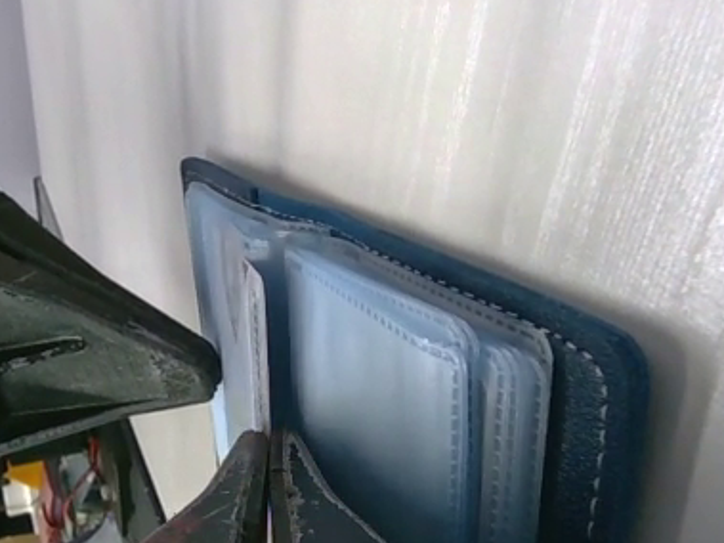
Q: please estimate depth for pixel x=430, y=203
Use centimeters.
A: 11.3 cm
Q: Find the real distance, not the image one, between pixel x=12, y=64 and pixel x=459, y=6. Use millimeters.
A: 662 mm
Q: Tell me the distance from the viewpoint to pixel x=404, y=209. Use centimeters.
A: 12.0 cm
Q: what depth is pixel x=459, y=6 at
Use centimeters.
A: 10.1 cm
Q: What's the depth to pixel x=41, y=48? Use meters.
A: 0.547 m
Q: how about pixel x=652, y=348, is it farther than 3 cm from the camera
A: Yep
